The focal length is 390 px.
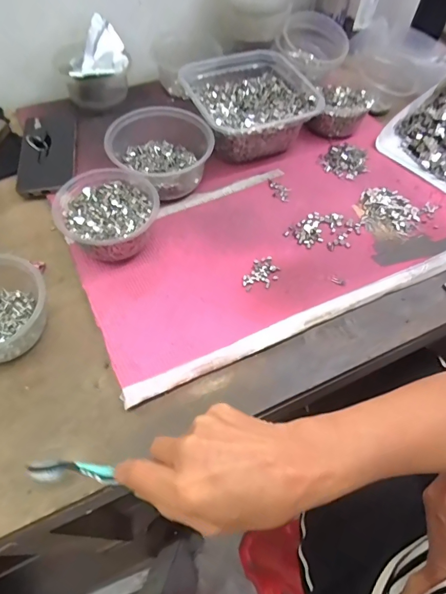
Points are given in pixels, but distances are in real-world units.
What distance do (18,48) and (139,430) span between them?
648mm

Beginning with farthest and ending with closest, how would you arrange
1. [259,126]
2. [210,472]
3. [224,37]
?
[224,37]
[259,126]
[210,472]

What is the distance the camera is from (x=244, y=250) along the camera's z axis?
497mm

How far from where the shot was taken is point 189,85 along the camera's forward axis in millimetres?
560

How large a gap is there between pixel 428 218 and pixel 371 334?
0.658 feet

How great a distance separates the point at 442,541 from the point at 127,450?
28.5 cm

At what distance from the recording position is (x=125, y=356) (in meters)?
0.410

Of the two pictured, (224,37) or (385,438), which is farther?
(224,37)

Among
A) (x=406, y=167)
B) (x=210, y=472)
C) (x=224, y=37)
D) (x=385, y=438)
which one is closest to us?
(x=210, y=472)

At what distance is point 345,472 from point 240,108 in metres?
0.544

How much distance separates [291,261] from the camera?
19.15 inches

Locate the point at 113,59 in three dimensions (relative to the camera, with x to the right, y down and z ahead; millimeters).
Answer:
(-161, -351, 582)

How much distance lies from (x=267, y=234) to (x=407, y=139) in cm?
30.3

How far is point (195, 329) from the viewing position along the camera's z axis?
0.436 metres

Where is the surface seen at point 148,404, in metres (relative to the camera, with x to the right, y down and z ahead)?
(-0.074, 0.108, 0.396)

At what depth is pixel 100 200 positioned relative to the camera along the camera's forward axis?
18.67 inches

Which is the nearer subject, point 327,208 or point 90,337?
point 90,337

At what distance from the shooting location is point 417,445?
271mm

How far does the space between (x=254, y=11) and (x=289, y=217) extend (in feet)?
1.230

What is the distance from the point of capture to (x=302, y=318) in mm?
445

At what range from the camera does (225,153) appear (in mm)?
562

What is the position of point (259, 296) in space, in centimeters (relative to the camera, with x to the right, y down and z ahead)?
(4.2, 0.0, 46.1)

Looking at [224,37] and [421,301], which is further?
[224,37]
